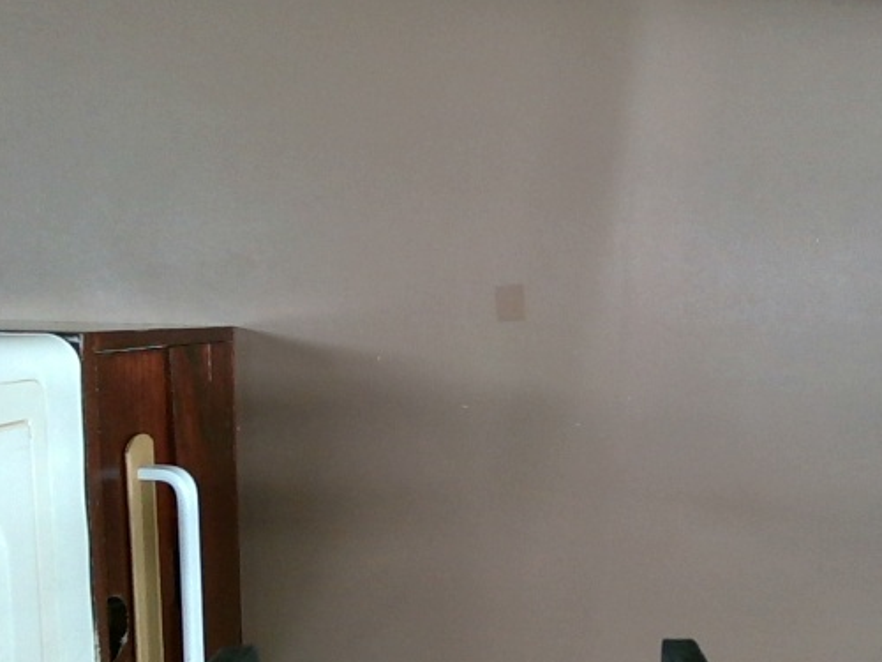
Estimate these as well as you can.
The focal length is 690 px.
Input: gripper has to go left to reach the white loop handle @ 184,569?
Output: yes
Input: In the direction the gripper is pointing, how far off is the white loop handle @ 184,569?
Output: Still 10.2 in.
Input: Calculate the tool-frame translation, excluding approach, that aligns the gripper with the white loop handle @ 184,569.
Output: You'd move 7.5 in to the left and 3.9 in down.
